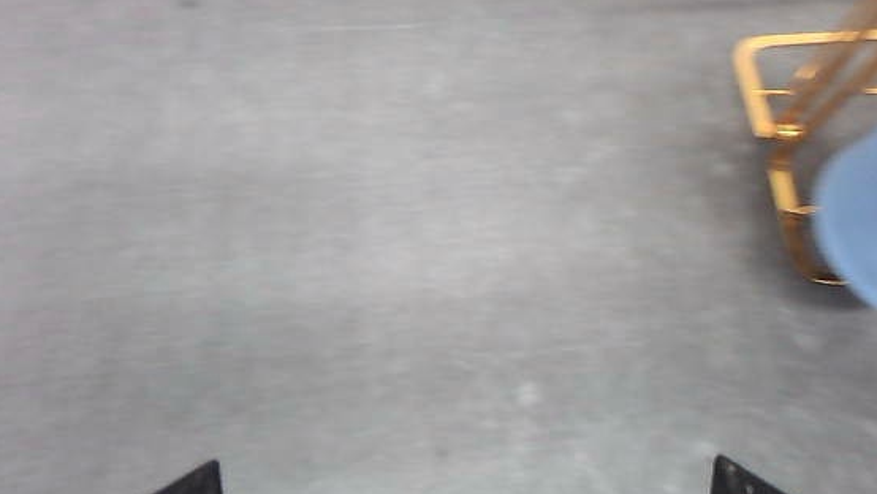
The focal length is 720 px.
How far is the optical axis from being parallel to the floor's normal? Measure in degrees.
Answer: 24
